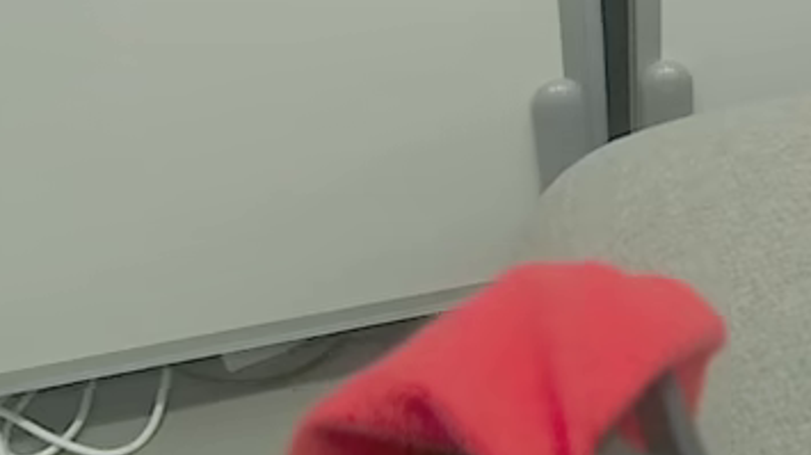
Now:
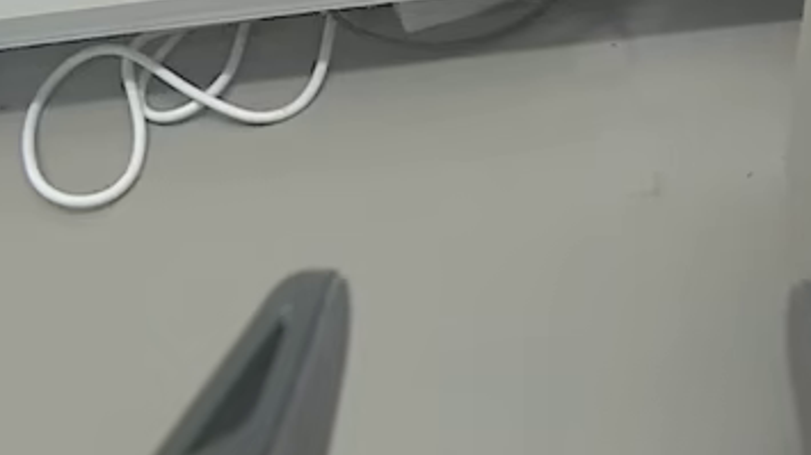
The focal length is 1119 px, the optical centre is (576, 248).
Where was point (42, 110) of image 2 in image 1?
out of view
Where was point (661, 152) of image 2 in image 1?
hidden
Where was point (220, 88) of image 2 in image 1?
[74, 432]
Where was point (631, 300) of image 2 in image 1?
out of view
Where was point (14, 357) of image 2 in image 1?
out of view
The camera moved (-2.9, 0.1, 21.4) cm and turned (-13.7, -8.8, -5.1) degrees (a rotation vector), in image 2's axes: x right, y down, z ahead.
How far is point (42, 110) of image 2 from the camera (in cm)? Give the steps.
Match in image 1: out of view, so can't triangulate
Estimated depth ≈ 72.8 cm
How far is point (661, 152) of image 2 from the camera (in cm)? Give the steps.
Match in image 1: hidden, so can't triangulate
Estimated depth ≈ 64.7 cm
